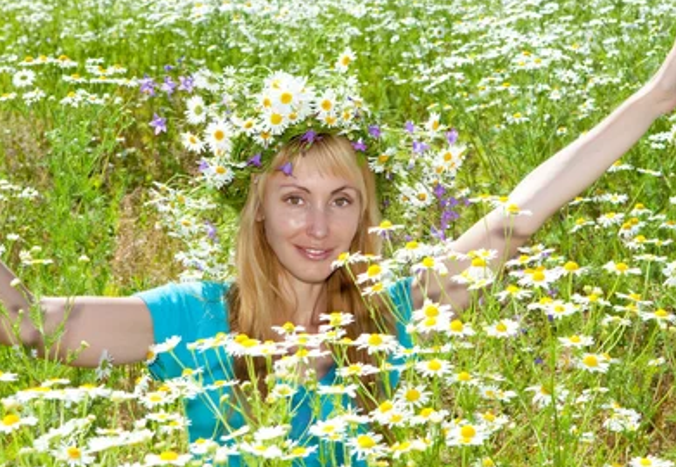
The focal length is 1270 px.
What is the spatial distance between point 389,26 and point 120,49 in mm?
1622

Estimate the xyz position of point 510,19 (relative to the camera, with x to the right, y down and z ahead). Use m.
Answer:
(0.86, -1.06, 6.27)

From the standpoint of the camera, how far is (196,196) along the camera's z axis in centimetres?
449

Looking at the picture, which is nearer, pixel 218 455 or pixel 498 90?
pixel 218 455

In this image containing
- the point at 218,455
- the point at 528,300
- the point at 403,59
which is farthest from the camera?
the point at 403,59

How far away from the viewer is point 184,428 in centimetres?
239

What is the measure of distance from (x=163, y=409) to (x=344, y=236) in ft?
3.09

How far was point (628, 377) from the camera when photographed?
3.32 meters

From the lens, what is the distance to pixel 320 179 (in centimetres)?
338

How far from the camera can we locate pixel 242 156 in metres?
3.59

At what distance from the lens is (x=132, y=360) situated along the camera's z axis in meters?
3.32

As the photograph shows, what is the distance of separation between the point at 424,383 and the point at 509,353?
1.67 metres

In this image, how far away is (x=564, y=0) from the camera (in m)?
7.87

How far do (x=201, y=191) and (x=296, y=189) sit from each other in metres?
0.87

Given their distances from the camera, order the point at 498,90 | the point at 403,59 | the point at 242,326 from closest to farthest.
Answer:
the point at 242,326 → the point at 498,90 → the point at 403,59

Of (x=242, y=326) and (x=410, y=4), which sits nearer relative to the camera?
(x=242, y=326)

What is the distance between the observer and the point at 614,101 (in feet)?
19.5

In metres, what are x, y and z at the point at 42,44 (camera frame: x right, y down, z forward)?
(-1.82, -1.17, 7.86)

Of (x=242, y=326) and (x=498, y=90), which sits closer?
(x=242, y=326)

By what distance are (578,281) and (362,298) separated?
5.28 ft

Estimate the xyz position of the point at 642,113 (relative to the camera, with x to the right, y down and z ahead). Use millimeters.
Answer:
(829, -327, 3434)

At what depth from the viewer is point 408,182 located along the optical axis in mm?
3838

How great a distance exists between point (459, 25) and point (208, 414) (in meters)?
4.22
